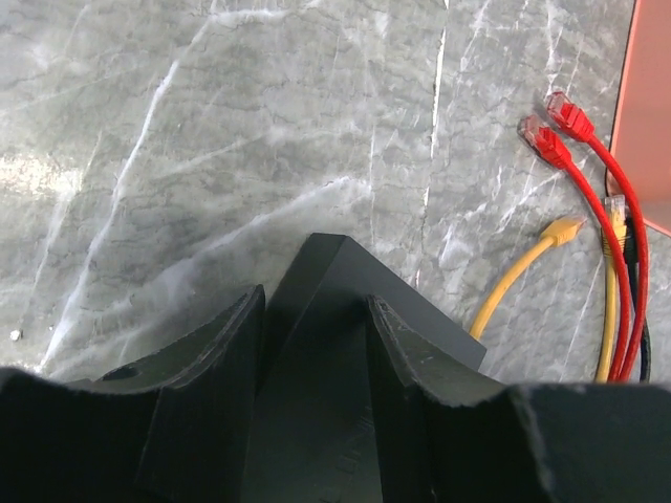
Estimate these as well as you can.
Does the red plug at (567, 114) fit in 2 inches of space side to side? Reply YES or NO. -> YES
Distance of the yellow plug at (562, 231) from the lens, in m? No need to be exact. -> That's 0.25 metres.
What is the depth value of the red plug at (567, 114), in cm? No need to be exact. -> It's about 25 centimetres away.
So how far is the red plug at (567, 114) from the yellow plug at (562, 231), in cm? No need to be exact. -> Straight line: 7 centimetres.
